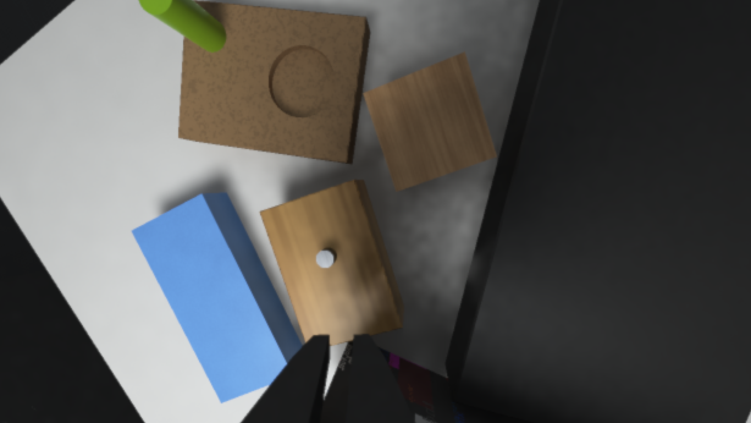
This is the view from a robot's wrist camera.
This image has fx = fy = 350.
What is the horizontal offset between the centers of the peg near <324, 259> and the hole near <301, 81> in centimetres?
7 cm.

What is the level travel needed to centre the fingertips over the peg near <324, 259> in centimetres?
3 cm.

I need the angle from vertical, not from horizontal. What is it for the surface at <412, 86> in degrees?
90 deg.

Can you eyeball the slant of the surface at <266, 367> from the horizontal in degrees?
0 deg.

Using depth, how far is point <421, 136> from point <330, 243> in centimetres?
5 cm.

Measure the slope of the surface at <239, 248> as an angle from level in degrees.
90 deg.

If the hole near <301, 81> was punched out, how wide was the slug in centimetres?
3 cm.

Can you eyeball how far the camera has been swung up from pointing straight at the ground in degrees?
8 deg.

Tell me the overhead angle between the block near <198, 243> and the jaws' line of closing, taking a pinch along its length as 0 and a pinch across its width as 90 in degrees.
66 deg.

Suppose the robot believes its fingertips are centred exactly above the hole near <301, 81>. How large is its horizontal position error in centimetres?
10 cm.

